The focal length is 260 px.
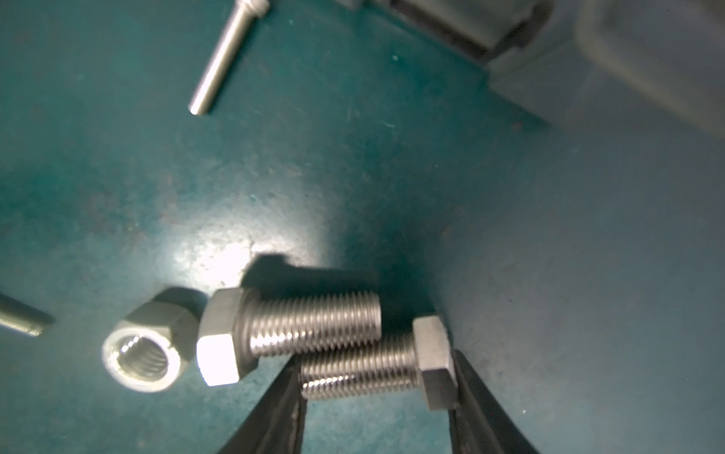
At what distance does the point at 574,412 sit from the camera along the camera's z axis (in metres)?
0.101

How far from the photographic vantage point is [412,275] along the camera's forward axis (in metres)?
0.088

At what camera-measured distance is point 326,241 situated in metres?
0.086

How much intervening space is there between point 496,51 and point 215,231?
9.8 cm

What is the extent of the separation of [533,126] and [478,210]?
2.9 cm

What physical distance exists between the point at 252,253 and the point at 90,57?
0.217ft

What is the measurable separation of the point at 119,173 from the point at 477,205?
0.112 meters

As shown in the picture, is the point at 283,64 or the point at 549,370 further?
the point at 549,370

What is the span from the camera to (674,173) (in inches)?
3.05

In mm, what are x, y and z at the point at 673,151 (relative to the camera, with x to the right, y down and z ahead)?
(99, -23, 76)

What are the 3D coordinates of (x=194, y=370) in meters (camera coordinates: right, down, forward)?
(-0.061, 0.049, 0.099)

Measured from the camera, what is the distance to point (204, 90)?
0.074m

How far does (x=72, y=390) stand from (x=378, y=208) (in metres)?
0.128

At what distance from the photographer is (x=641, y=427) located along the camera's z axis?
0.103 meters

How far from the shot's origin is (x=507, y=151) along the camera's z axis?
0.078 meters

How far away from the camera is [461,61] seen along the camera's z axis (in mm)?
72

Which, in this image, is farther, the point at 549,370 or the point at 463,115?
the point at 549,370

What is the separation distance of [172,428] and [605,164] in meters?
0.178

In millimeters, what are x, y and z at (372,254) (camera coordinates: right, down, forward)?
(4, 9, 87)

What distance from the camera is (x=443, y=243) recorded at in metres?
0.086
